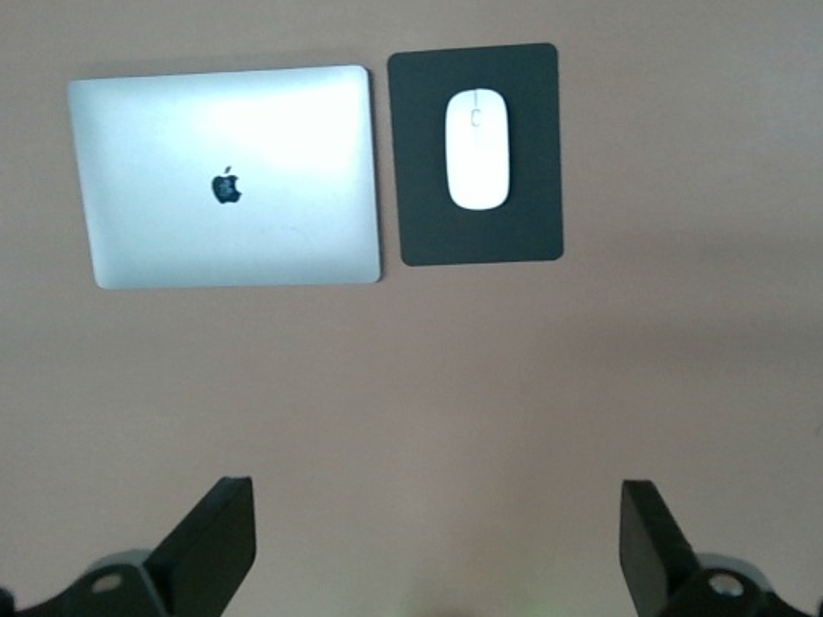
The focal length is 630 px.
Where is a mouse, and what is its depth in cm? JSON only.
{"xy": [476, 113], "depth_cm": 58.3}
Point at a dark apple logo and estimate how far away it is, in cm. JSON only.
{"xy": [225, 193], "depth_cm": 62.6}
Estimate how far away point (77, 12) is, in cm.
60.4
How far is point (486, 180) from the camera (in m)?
0.596
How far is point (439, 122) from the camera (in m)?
0.606
